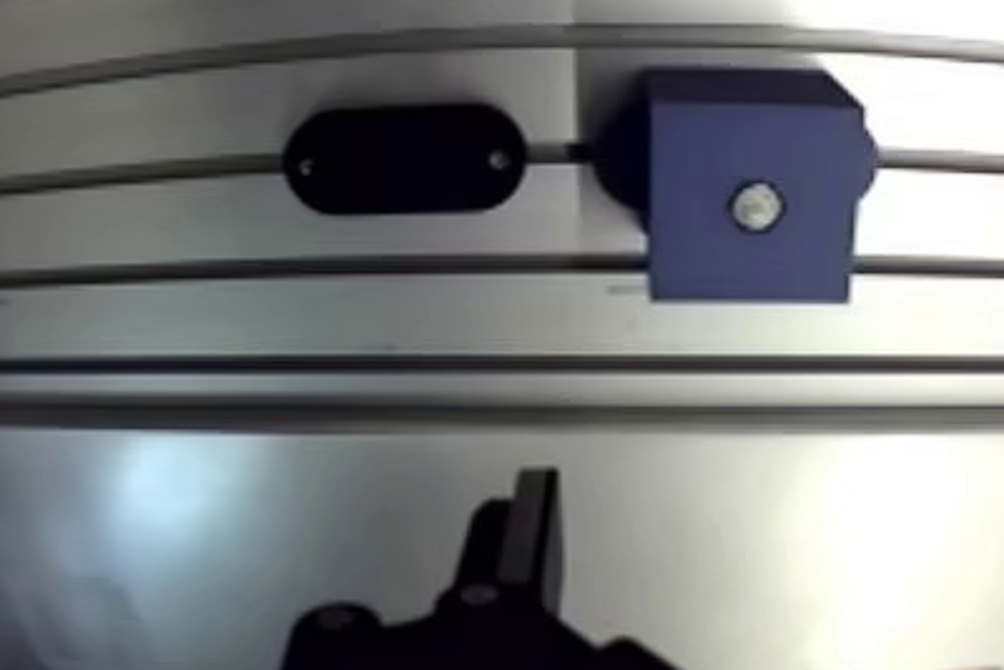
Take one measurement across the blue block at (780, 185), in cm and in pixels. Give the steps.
Real size ≈ 8.0 cm
Opposite edges: (643, 185), (869, 185)
Size in pixels = 869 - 643 = 226 px
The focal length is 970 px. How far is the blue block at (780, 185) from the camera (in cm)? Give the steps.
Distance from the camera = focal length × real size / size in pixels = 970 × 8.0 / 226 = 34.3 cm
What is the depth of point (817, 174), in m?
0.328
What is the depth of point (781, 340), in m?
0.439
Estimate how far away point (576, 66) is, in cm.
37.8
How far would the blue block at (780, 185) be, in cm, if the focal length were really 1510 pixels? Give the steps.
Distance from the camera = focal length × real size / size in pixels = 1510 × 8.0 / 226 = 53.5 cm
